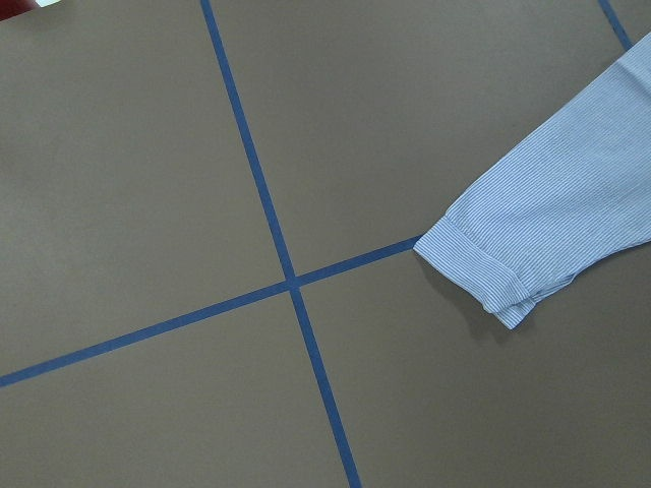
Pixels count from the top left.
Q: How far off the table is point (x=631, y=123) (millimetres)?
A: 0 mm
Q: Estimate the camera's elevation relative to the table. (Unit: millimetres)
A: 443 mm
